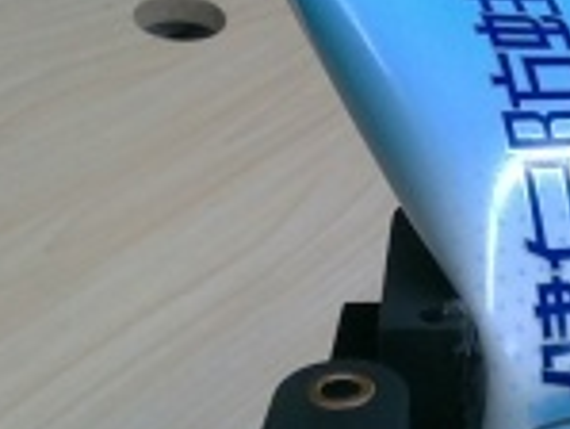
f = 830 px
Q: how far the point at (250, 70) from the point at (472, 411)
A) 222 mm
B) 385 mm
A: B
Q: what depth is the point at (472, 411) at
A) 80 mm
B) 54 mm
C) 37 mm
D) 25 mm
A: A
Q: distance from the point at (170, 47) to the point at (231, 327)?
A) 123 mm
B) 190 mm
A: B
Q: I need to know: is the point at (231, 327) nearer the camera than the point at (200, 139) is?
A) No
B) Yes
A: B
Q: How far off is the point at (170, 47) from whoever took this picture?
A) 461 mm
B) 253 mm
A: A
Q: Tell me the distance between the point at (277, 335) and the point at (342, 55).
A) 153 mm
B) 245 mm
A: B
